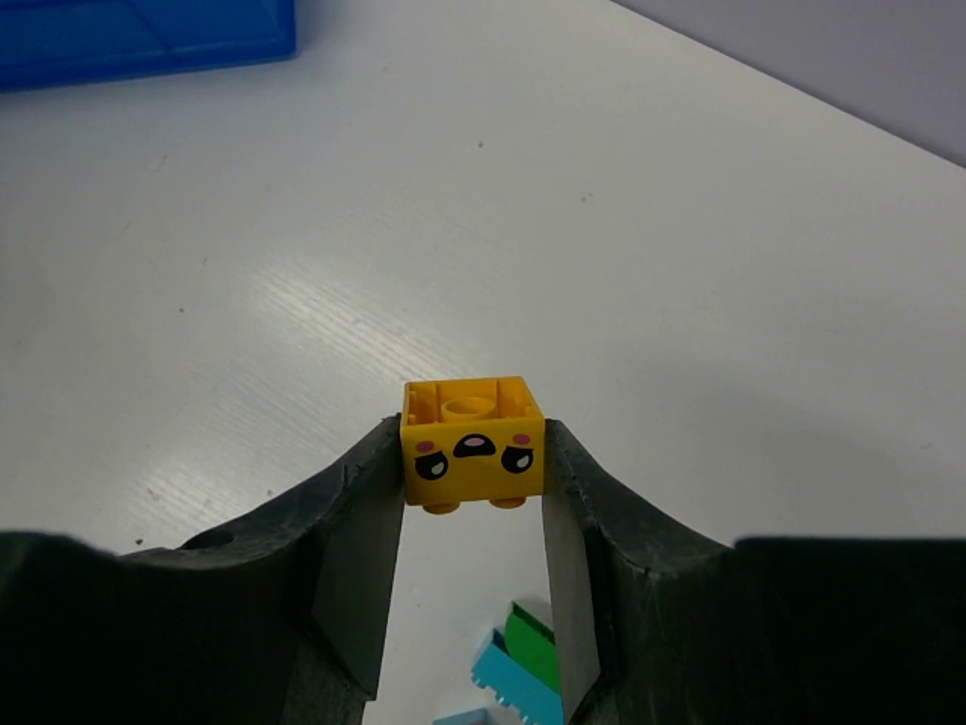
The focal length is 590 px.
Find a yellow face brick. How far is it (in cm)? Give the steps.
Position in the image: (471, 434)
Edge pixels: (403, 448), (543, 441)
Size in the image = sqrt((543 - 403)^2 + (448 - 441)^2) = 140 px
Real size: about 3.1 cm
Depth = focal length * real size / size in the image = 590 * 3.1 / 140 = 13.1 cm
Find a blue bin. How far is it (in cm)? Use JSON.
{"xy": [55, 41], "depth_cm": 39.0}
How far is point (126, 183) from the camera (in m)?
0.414
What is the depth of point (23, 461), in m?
0.380
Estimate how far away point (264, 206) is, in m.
0.407
